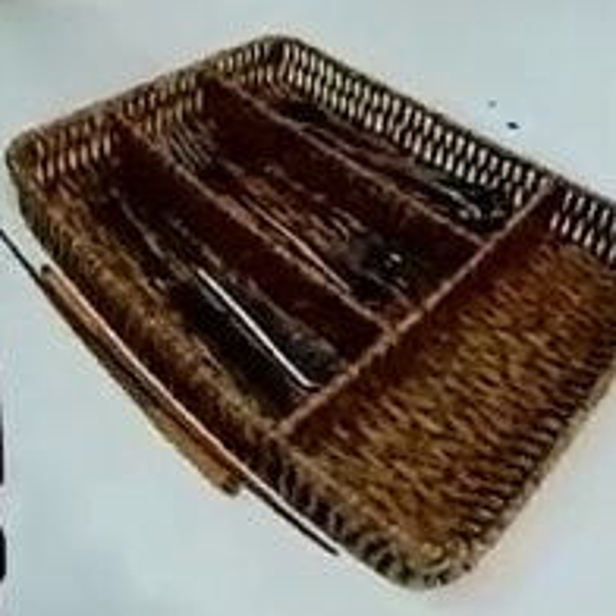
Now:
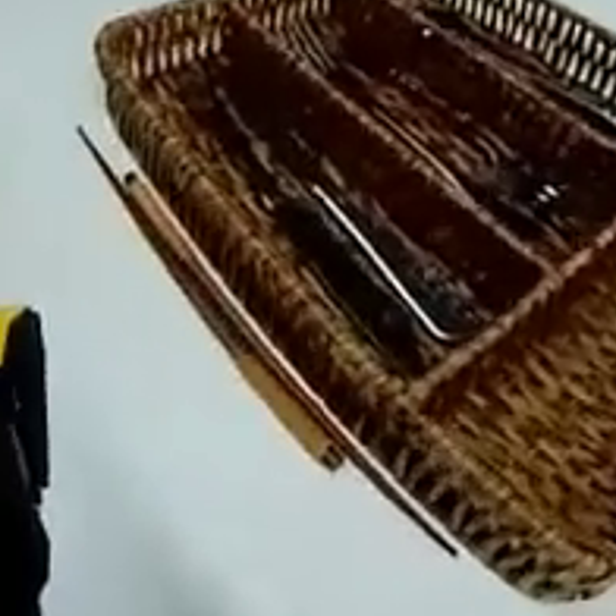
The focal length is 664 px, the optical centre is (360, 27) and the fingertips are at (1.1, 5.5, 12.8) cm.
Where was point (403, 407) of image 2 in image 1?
[274, 439]
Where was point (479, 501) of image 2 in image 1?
[340, 508]
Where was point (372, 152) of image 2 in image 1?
[241, 239]
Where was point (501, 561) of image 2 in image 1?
[370, 556]
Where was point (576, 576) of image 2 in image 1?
[420, 561]
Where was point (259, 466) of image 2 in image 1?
[173, 496]
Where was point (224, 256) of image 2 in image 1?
[128, 331]
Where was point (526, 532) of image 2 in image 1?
[378, 530]
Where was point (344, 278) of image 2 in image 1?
[226, 342]
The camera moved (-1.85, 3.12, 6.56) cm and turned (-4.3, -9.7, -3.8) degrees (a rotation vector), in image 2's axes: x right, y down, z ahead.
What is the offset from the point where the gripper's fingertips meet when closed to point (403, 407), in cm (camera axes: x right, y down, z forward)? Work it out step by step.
Same point in image 1: (274, 439)
Lens distortion: too large to triangulate
Depth ≈ 18.3 cm
Right of the camera ≈ 1.4 cm
Down from the camera ≈ 11.9 cm
From the fingertips = (right, down, depth) − fingertips = (1.4, 11.9, 18.3) − (1.1, 5.5, 12.8) = (0.3, 6.4, 5.5) cm
Between the fingers? no
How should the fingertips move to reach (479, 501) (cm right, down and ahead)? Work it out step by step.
Same point in image 1: (340, 508)
Lens distortion: too large to triangulate
Depth ≈ 16.5 cm
Right of the camera ≈ 3.7 cm
Down from the camera ≈ 14.7 cm
From the fingertips = (right, down, depth) − fingertips = (3.7, 14.7, 16.5) − (1.1, 5.5, 12.8) = (2.6, 9.2, 3.7) cm
Between the fingers? no
